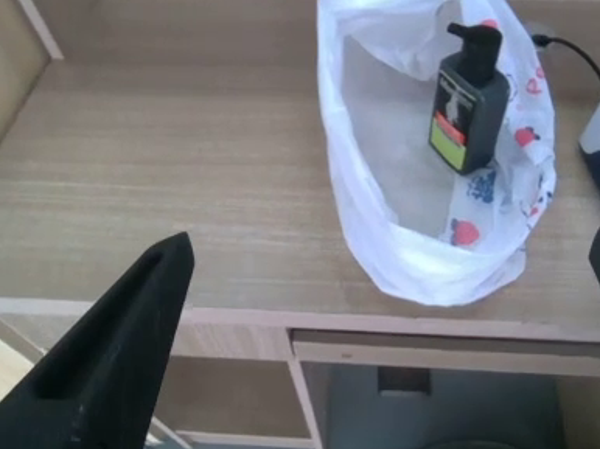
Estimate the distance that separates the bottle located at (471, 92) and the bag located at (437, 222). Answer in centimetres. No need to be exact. Estimated: 11 centimetres.
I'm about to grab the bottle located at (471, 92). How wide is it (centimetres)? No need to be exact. I'd estimate 6 centimetres.
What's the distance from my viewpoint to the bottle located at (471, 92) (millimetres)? Somewhere near 416 millimetres.
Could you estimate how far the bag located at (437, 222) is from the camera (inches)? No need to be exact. Depth: 18 inches.
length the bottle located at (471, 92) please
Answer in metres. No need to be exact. Roughly 0.13 metres.
